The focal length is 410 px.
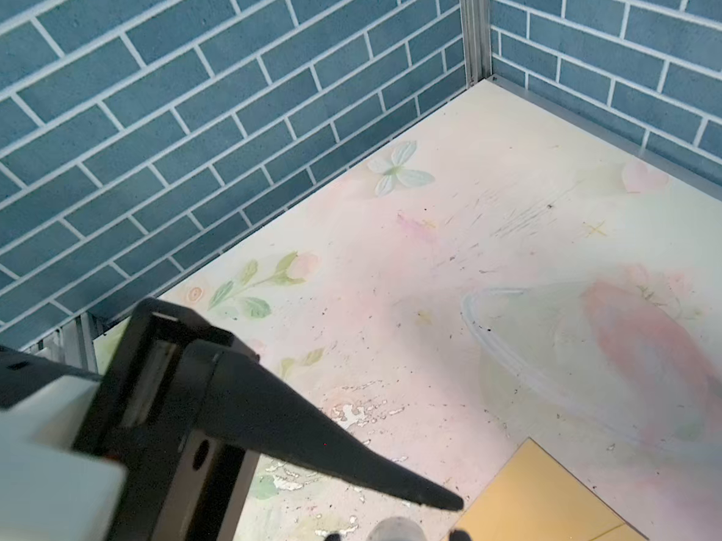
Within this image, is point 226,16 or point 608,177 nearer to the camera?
point 608,177

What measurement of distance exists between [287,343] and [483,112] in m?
0.442

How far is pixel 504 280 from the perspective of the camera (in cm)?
46.0

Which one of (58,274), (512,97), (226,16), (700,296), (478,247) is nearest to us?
(700,296)

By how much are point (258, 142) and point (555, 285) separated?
0.452m

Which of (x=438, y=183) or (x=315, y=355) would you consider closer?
(x=315, y=355)

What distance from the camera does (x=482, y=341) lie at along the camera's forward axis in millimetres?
423

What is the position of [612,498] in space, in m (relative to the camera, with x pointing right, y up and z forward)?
(0.206, -0.173, 0.305)

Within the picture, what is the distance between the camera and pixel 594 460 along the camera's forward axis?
32.5cm

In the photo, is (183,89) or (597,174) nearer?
(597,174)

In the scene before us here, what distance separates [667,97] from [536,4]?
0.221m

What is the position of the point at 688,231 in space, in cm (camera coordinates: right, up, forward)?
(35.5, 3.9, 42.7)

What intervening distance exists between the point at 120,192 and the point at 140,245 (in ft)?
0.260

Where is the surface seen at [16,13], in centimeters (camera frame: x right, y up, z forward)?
(-32.8, 22.8, 45.4)

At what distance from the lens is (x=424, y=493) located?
10.9cm

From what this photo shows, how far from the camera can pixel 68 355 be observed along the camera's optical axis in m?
0.593

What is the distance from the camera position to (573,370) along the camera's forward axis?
37.6 cm

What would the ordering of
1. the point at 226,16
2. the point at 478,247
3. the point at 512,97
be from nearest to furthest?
the point at 478,247 → the point at 226,16 → the point at 512,97

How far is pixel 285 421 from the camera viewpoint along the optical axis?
105mm

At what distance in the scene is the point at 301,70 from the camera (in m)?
0.615

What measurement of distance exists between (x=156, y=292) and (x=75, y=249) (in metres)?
0.124

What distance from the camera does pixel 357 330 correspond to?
47.8cm

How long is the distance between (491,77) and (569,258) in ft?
1.315
